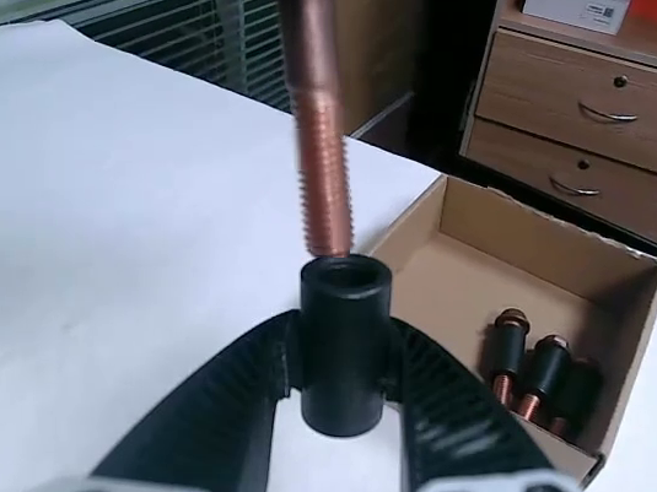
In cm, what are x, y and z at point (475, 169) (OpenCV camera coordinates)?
(29.8, -15.4, 110.5)

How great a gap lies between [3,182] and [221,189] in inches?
6.45

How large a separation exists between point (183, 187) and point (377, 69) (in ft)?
3.33

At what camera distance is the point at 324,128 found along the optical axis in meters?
0.12

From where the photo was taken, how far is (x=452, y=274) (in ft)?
1.27

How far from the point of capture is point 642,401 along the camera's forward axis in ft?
1.05

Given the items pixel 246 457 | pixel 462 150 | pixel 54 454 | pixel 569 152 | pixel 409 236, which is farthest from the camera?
pixel 462 150

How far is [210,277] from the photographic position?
377 mm

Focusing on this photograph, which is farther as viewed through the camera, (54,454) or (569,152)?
(569,152)

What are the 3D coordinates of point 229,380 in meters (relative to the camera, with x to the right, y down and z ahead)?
(-0.019, 0.026, 0.109)

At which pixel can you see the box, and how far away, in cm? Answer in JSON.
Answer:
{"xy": [534, 236], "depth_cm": 37.3}

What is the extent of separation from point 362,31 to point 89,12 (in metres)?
0.62

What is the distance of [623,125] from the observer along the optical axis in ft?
3.46

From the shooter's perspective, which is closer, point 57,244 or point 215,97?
point 57,244

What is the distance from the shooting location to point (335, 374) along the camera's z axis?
0.414 feet

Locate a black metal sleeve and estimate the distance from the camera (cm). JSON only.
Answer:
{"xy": [346, 346], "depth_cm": 12.3}

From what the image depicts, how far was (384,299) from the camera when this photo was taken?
0.407ft

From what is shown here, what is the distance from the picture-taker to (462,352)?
336 mm

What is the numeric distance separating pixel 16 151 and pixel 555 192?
1.07 m
